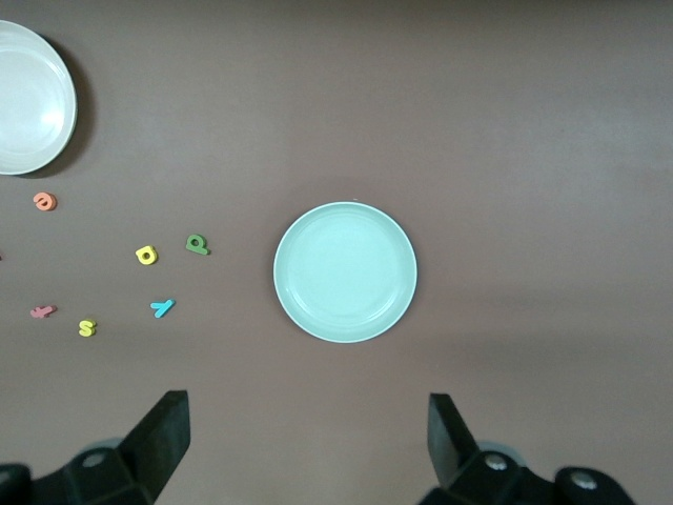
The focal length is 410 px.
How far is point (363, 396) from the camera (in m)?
0.614
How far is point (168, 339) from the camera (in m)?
0.612
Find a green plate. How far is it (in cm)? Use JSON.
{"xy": [346, 271], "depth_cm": 58.4}
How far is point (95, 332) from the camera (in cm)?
61.4
